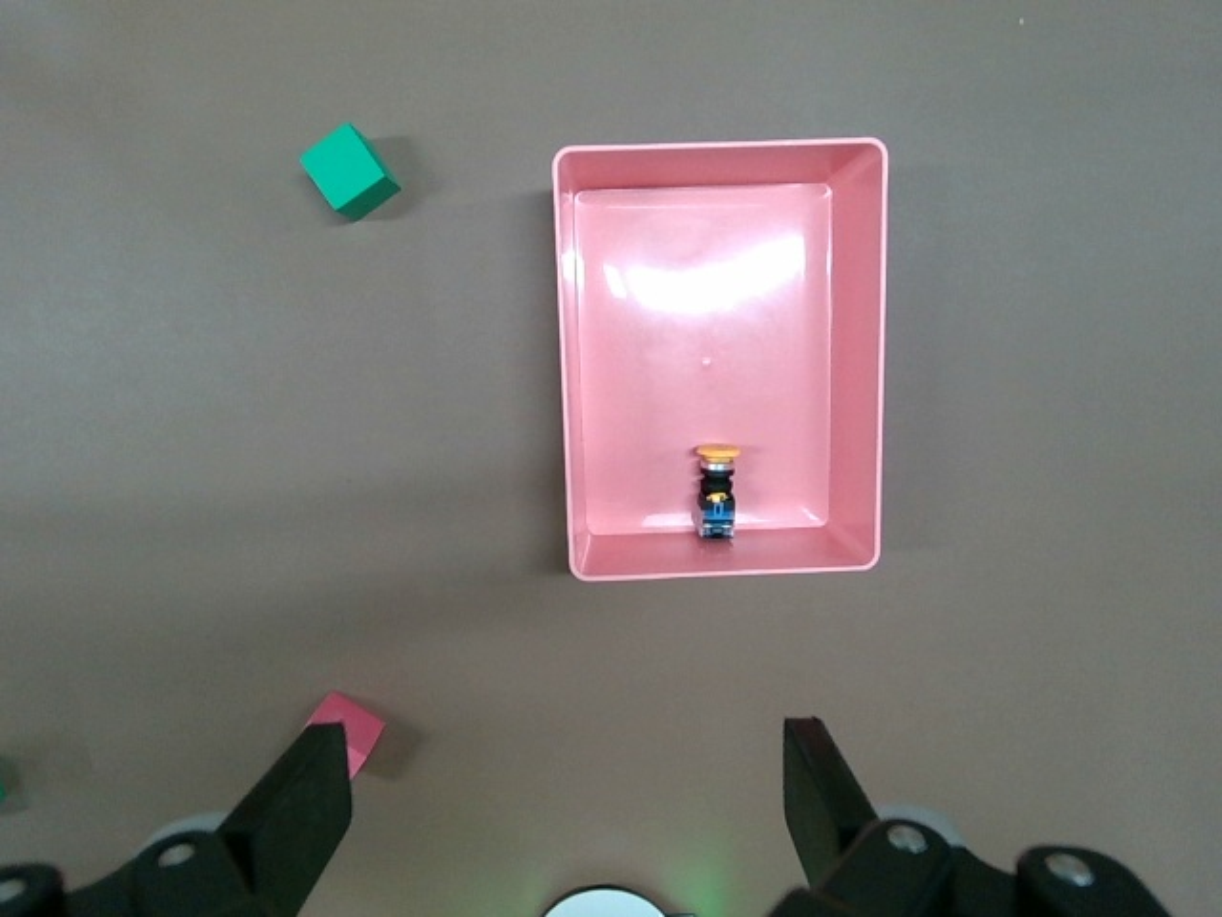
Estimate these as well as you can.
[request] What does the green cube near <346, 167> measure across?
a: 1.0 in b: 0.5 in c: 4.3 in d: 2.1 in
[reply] d
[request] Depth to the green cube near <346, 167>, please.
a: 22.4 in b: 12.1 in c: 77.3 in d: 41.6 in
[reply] a
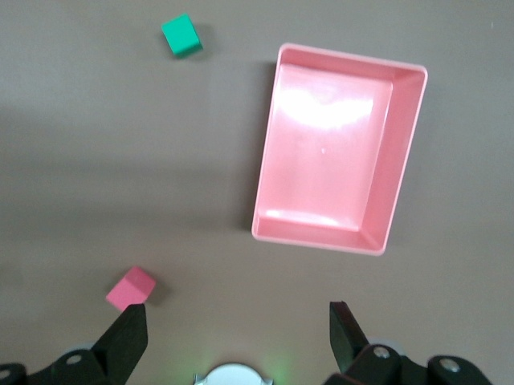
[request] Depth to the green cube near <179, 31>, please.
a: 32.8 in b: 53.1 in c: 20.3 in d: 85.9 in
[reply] c
